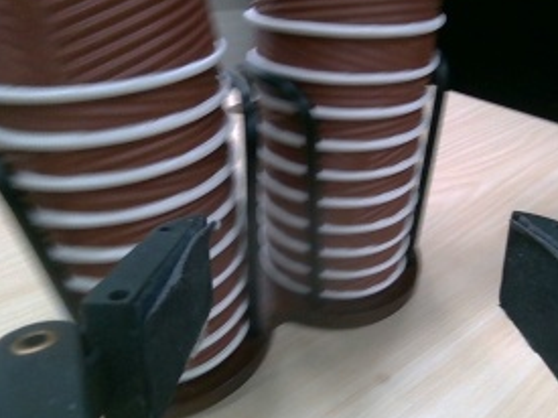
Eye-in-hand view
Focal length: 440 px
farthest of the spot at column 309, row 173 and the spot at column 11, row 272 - The spot at column 11, row 272.
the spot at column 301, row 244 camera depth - 22.2 cm.
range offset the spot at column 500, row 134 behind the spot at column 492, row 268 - 17.5 cm.
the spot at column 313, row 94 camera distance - 18.2 cm.
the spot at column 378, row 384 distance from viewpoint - 20.6 cm.
